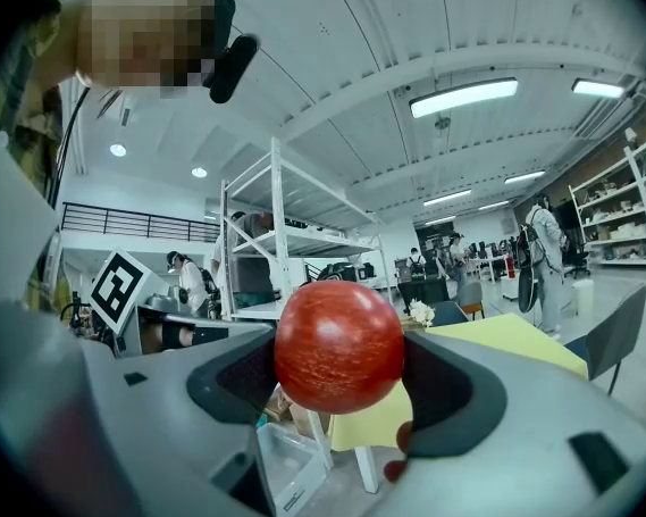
Is the point at (332, 148) farther from the camera than the point at (262, 114), or is it the other way around?
The point at (332, 148).
Can you tell me whether the point at (254, 311) or the point at (469, 134) is closer to the camera?
The point at (254, 311).
What's the distance from my viewpoint to the point at (411, 105)? Round it.
1.2 m.
Range to the point at (378, 102)? Round it.
1.5 m.
what depth is the point at (412, 140) at
Round it.
2.1 m.
How distant is the point at (262, 114) from the point at (469, 134)? Round it.
3.1 m.
